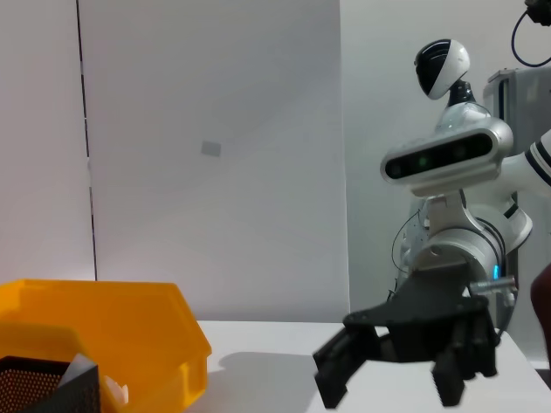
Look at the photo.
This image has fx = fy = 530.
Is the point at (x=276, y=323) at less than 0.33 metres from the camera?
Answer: Nope
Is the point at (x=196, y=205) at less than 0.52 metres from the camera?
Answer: Nope
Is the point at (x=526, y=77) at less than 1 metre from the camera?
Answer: Nope
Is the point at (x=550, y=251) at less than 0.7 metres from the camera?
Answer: Nope
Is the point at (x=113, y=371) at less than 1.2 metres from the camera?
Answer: Yep
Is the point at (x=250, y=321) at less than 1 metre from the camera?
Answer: Yep
